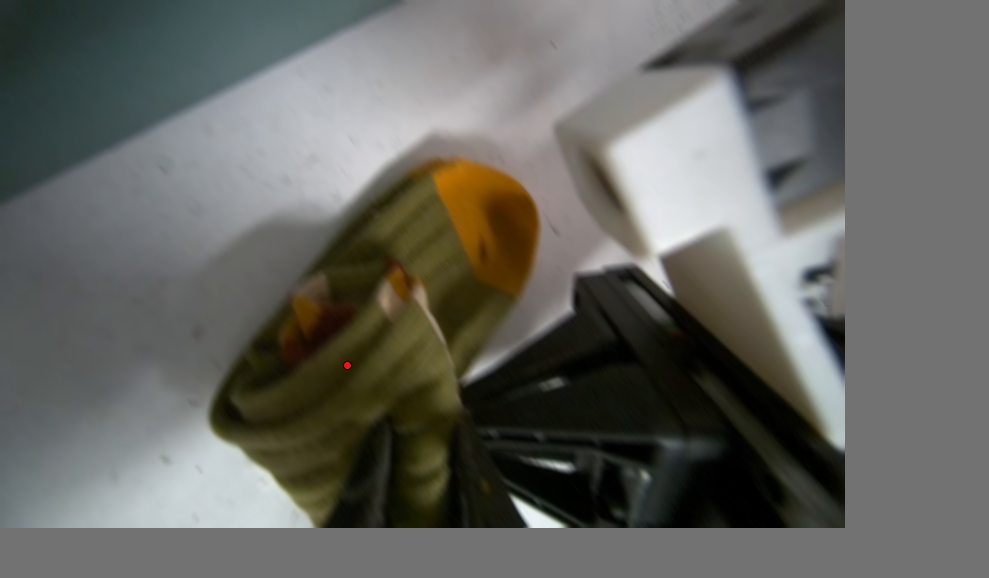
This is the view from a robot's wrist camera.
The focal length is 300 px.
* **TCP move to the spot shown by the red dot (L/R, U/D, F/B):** Left by 0.8 inches, up by 1.1 inches, back by 0.1 inches
